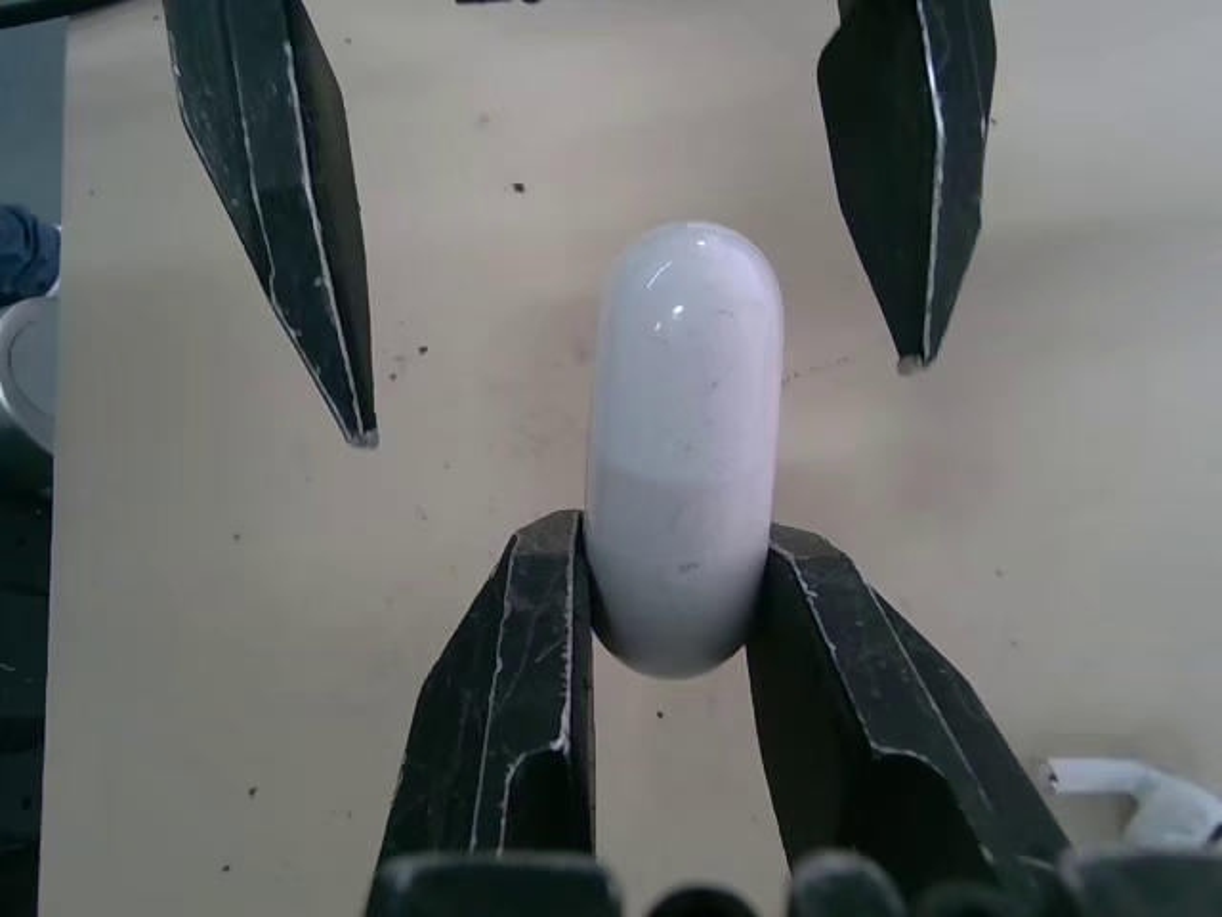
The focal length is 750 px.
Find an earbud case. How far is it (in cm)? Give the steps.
Location: (684, 423)
Endpoints: (666, 677), (699, 222)
Size in the image = √((699 - 666)² + (677 - 222)²) = 456 px
Actual size ≈ 5.0 cm
Depth = focal length · actual size / size in the image = 750 · 5.0 / 456 = 8.2 cm
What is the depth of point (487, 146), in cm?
19.4
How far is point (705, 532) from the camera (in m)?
0.077
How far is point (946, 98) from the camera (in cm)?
9.6
